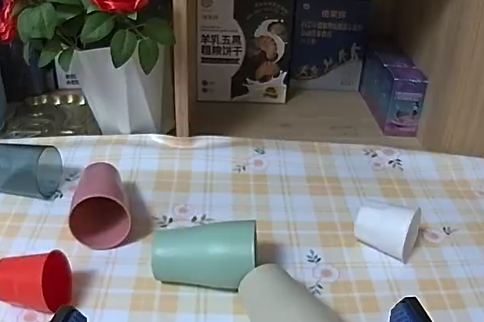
**Taking min over x of the image's centre point and the pink cup at pixel (100, 220), which would be picked, the object or the centre?**
The object

**Slicing the image top to bottom at a point between the pink cup at pixel (100, 220) and the green cup at pixel (213, 256), would the pink cup at pixel (100, 220) be in the left or right half?**
Left

**Hit the red cup at pixel (30, 280) from its left side, as seen in the image: would it move toward the picture's middle?**
Yes

**For the part of the rose pot at pixel (126, 100) to be deleted by the crop, which half of the frame should be trimmed off, right or left?**
Left

**Rejecting the object shown higher in the frame, which of the red cup at pixel (30, 280) or the pink cup at pixel (100, 220) would be chosen?**
The red cup

**If a crop mistakenly cut the red cup at pixel (30, 280) out of the photo, which half was removed, left or right?**
Left

